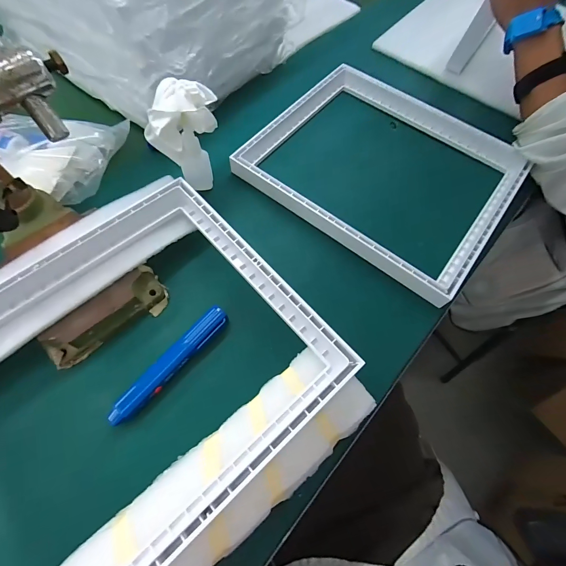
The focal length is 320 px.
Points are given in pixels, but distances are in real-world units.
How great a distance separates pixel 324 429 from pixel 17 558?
0.879ft

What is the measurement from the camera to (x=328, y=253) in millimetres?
410

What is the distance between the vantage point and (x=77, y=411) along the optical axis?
308 mm

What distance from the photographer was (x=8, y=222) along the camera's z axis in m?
0.248

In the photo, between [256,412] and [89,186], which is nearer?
[256,412]

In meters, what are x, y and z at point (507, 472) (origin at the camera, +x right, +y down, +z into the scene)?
(0.587, 0.495, 0.822)

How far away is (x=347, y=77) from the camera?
0.496m

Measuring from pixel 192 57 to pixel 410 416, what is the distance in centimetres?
59.7

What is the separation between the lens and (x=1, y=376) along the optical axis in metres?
0.310

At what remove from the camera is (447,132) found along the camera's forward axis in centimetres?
46.3

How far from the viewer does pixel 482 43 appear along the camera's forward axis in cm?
46.4

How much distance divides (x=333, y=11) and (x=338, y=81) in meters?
0.246

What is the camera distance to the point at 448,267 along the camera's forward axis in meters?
0.379

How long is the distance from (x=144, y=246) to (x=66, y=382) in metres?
0.158

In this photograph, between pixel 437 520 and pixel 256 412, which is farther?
pixel 437 520

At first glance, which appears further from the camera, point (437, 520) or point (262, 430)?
point (437, 520)

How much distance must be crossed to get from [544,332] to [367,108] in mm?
664

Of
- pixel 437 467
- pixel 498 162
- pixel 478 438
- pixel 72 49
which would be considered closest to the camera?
pixel 72 49

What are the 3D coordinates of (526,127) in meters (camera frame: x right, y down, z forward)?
(0.324, -0.207, 0.419)

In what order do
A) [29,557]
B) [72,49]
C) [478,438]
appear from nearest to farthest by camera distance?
[29,557], [72,49], [478,438]

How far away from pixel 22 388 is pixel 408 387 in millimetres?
1036

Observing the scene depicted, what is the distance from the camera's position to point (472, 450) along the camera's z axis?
0.895 m

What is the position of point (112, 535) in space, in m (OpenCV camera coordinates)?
(-0.128, 0.189, 0.236)
